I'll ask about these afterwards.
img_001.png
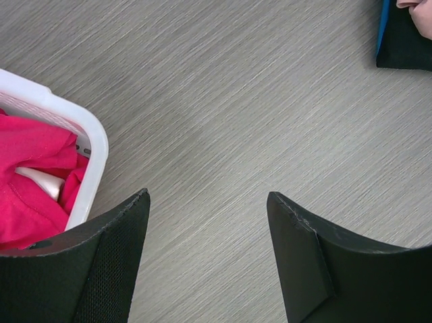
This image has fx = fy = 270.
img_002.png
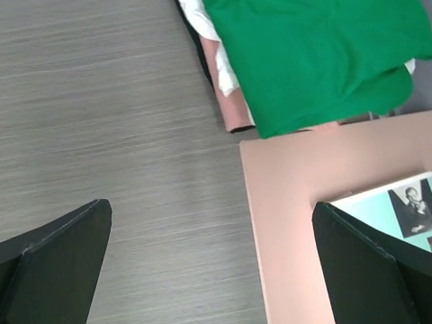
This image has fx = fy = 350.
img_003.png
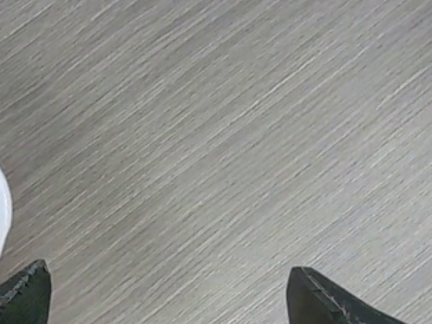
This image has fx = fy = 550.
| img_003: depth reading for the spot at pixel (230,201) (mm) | 362 |
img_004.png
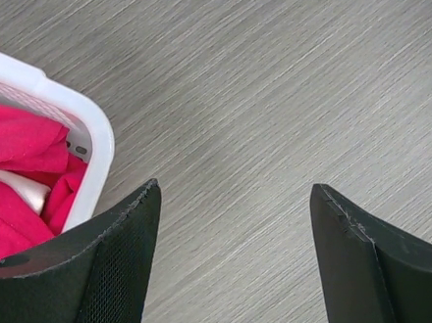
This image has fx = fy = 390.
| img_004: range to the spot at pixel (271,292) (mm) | 362 |
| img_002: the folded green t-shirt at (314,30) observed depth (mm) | 338 |
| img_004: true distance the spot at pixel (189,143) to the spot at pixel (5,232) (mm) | 159 |
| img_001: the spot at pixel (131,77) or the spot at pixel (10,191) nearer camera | spot at pixel (10,191) |
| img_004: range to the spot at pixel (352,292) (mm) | 95 |
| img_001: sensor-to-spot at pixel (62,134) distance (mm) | 272 |
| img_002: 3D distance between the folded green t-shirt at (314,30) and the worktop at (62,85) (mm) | 293 |
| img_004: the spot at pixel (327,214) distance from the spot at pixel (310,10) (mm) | 280 |
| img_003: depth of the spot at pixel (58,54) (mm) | 361 |
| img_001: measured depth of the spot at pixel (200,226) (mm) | 333 |
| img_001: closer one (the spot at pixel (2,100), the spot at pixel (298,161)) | spot at pixel (2,100) |
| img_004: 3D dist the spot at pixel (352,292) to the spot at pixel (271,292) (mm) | 282 |
